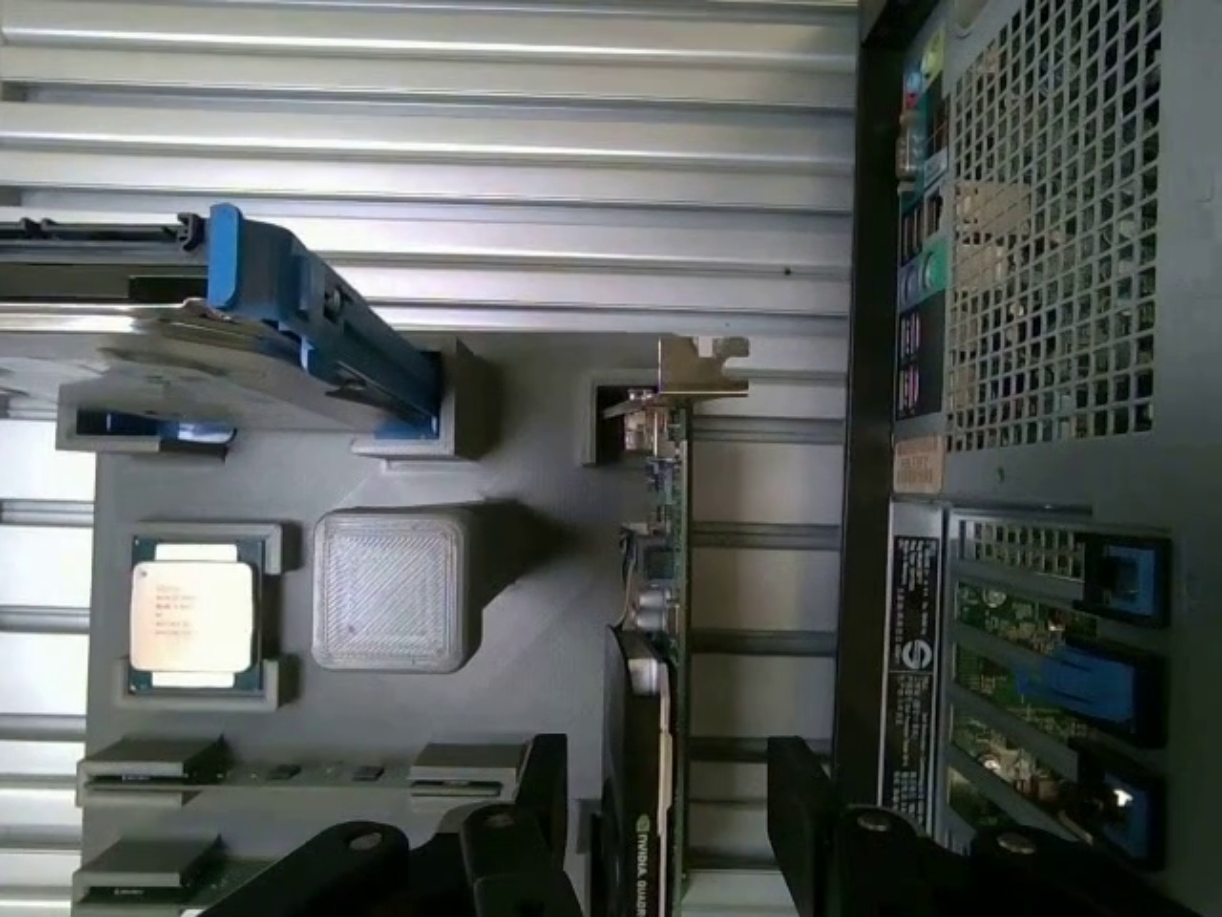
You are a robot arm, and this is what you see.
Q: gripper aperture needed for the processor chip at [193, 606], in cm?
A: 4
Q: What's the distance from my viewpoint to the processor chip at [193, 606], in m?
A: 0.26
